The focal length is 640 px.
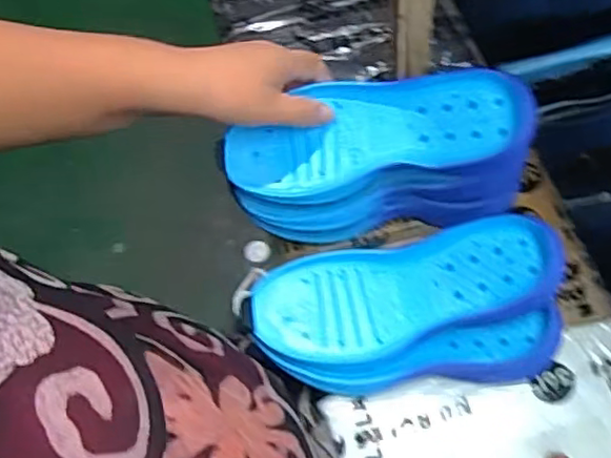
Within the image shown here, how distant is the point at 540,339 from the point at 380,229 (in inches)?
6.37

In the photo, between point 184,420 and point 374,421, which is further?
point 374,421

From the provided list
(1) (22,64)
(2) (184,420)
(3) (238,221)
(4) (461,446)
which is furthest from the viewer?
(3) (238,221)

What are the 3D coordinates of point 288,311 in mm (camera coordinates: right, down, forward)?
(-12, 63, 492)

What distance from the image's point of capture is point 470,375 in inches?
18.87

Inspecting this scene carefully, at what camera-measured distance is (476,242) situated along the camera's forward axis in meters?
0.471

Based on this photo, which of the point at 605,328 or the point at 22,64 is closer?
the point at 22,64

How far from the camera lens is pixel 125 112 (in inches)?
17.46

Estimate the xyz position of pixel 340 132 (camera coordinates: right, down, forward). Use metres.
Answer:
(0.028, -0.075, 0.502)

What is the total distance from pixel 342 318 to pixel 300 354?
0.137ft

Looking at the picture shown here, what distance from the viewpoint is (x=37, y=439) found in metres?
0.215

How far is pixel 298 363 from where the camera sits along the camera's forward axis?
481 millimetres

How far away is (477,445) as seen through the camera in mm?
461

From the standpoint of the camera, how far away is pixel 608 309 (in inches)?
19.74

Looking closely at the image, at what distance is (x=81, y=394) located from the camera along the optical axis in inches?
9.17

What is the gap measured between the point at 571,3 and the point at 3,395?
2.340 ft

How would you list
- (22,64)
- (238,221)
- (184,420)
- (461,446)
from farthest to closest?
(238,221), (461,446), (22,64), (184,420)

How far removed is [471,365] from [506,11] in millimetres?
443

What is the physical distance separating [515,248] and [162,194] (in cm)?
102.6

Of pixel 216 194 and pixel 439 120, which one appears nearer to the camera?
pixel 439 120

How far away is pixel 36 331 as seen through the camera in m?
0.239

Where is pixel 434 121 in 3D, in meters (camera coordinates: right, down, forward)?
(0.097, -0.081, 0.478)

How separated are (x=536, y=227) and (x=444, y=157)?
85 mm
